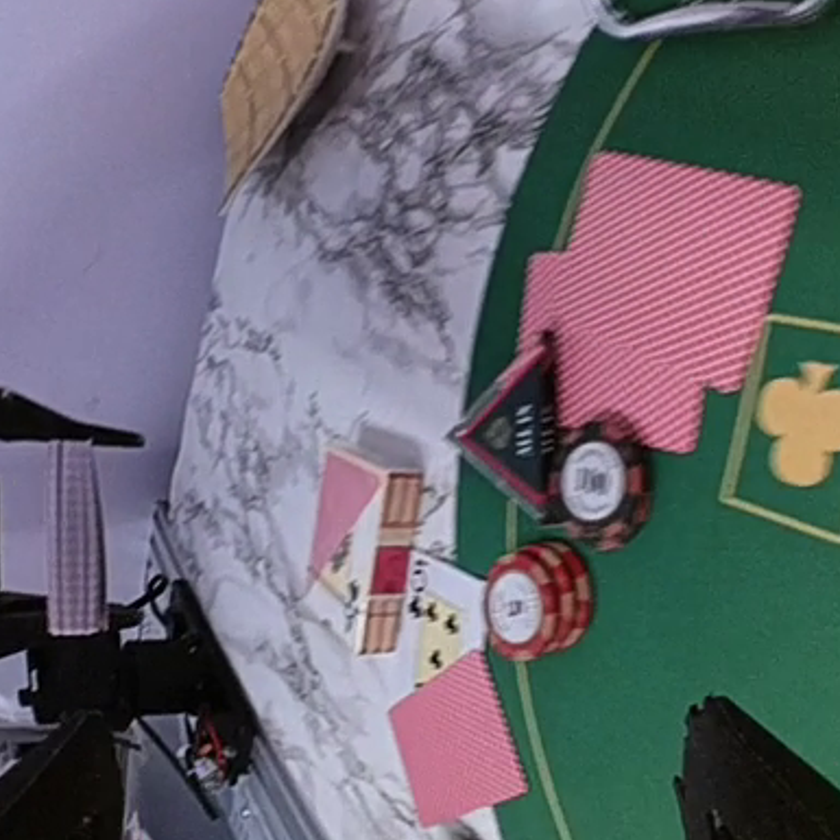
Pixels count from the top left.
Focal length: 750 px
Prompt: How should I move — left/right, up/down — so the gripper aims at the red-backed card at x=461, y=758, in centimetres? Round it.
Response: Move 3 cm right and 18 cm down to align with the red-backed card at x=461, y=758.

